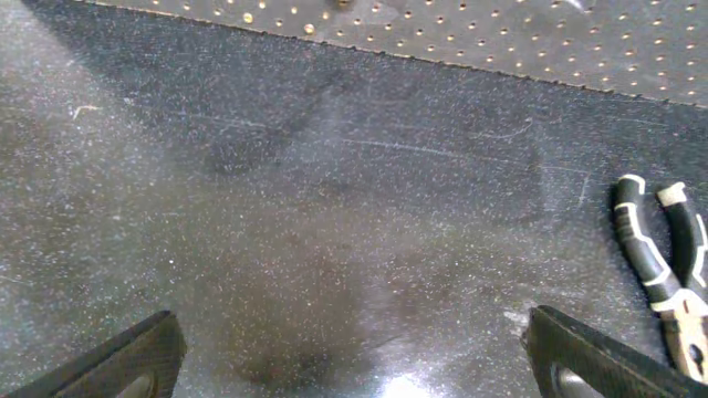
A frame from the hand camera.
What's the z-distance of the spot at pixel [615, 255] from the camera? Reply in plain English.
Somewhere near 25.4cm.
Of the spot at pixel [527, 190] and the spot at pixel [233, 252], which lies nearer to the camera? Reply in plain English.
It looks like the spot at pixel [233, 252] is nearer.
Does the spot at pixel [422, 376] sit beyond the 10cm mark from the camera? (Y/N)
Y
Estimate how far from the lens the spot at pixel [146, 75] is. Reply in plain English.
28.3cm, roughly.
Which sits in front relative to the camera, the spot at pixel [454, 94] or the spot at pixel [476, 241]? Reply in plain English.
Pretty sure it's the spot at pixel [476, 241].
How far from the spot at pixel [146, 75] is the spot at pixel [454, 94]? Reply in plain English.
Around 25.0cm, point to point.
